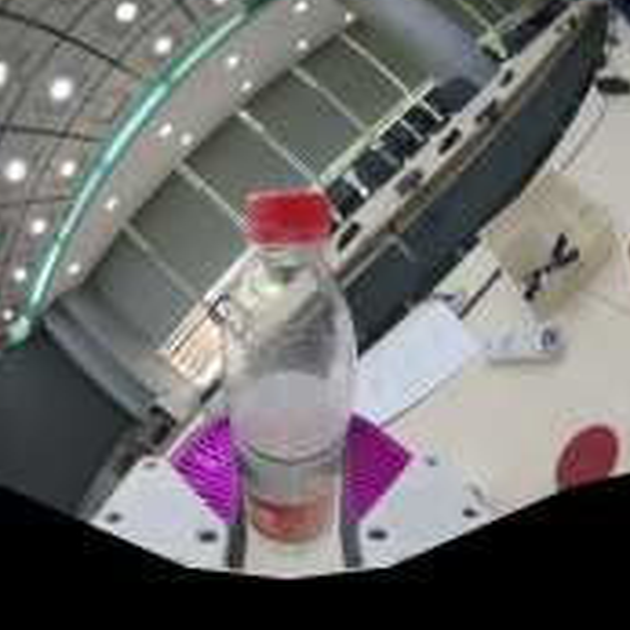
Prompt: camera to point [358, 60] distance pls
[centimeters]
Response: 443.1

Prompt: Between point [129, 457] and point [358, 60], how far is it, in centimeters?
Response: 782.4

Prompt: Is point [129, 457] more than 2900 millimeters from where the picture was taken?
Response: yes

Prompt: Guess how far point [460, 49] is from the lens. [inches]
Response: 98.1

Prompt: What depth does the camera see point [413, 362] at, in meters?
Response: 0.607

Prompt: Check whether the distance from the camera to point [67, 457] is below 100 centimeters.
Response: no

